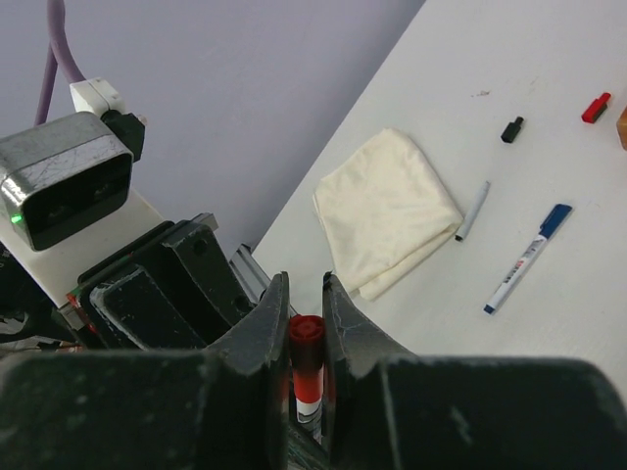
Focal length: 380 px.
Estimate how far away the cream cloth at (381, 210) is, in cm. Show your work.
True span ≈ 19.0 cm
Endpoints: (331, 251), (433, 170)
Span in the image = √((433 − 331)² + (251 − 170)²) = 130 px
Distance = focal length × true span ÷ span in the image = 380 × 19.0 ÷ 130 = 55.5 cm
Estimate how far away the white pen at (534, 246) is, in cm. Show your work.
True span ≈ 13.9 cm
Endpoints: (486, 312), (565, 205)
Span in the image = √((565 − 486)² + (312 − 205)²) = 133 px
Distance = focal length × true span ÷ span in the image = 380 × 13.9 ÷ 133 = 39.7 cm
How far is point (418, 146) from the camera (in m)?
0.587
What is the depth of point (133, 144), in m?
0.152
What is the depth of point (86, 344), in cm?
15.5
